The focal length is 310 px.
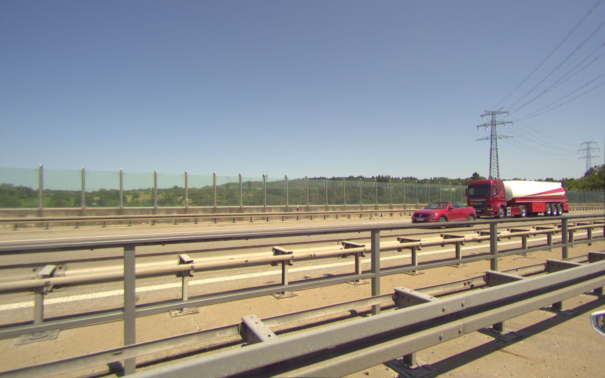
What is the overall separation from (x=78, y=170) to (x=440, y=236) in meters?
20.9

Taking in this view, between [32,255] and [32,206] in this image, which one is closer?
[32,255]

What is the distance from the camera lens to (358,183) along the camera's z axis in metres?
30.0

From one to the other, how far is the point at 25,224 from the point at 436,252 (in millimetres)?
21383

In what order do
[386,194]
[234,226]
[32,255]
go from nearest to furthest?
1. [32,255]
2. [234,226]
3. [386,194]

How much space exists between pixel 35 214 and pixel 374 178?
26288 mm

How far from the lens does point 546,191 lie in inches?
1252

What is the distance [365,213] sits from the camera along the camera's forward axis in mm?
30328

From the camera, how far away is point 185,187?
22.0m

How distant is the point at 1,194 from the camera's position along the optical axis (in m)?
17.2

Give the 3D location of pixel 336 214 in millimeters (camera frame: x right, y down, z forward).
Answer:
(2919, 2043, 28489)

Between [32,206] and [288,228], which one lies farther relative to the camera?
[32,206]

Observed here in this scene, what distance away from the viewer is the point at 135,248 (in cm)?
952

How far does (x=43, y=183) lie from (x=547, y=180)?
43.6 meters

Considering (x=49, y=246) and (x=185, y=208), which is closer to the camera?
(x=49, y=246)

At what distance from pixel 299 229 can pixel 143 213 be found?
1048 centimetres

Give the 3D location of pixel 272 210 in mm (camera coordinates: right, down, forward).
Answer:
(-2504, 1445, 23995)

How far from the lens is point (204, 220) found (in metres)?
21.8

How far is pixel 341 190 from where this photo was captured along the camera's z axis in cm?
2943

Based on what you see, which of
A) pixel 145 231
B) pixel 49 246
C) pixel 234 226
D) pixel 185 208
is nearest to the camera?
pixel 49 246

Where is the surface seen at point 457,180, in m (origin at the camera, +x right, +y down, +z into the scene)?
(18.89, -1.26, 38.44)

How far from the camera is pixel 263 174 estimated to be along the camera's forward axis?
82.1 ft

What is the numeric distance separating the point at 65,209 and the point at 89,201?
4.09ft
